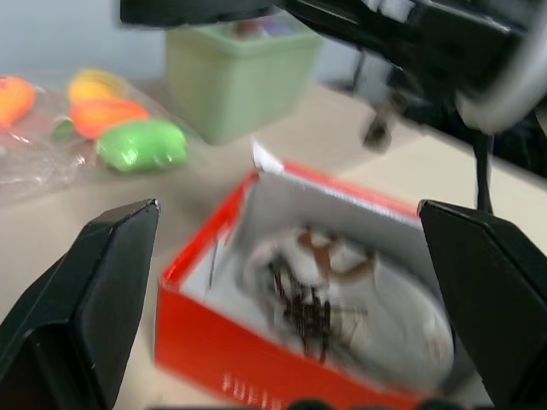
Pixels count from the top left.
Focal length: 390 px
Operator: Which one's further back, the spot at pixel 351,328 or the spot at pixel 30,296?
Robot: The spot at pixel 351,328.
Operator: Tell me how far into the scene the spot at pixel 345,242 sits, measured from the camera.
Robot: About 28.6 centimetres.
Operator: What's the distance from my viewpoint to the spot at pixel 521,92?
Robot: About 13.3 centimetres.
